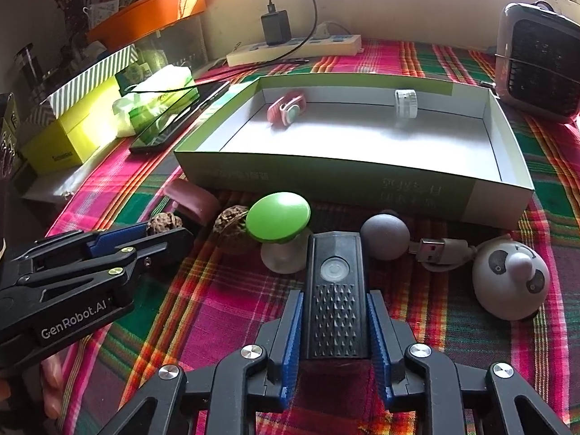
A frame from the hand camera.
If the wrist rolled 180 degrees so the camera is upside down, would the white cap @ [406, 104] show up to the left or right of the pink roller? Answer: left
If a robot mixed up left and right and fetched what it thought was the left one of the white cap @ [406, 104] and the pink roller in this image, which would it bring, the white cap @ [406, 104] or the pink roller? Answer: the white cap
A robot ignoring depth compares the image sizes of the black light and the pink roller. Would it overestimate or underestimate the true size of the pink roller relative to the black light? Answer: underestimate
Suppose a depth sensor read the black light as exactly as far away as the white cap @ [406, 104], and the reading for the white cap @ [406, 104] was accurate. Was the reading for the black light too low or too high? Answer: too high
